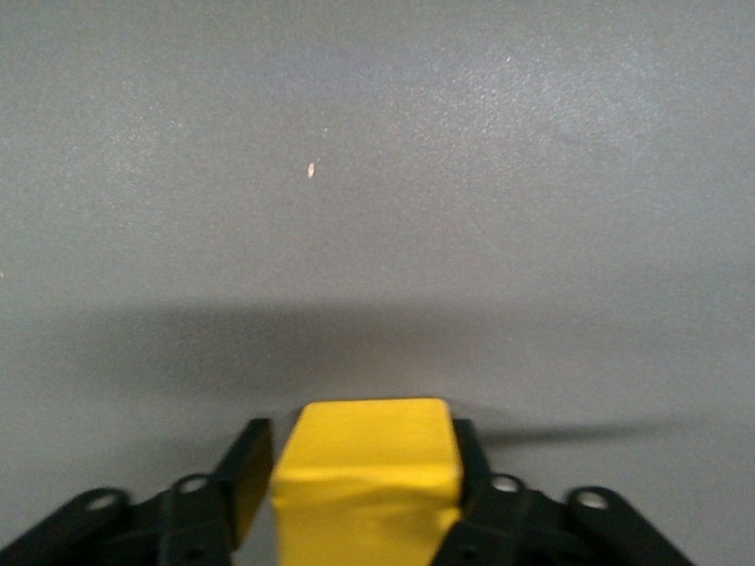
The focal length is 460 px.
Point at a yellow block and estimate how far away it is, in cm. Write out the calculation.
Pixel: (368, 472)
Edges: (271, 482), (460, 482)
Span in the image = 460 − 271 = 189 px
Real span ≈ 4.8 cm
Depth = focal length × real span / span in the image = 460 × 4.8 / 189 = 11.7 cm
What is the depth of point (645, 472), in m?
0.16
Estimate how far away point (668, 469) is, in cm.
16.1
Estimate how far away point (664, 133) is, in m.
0.15
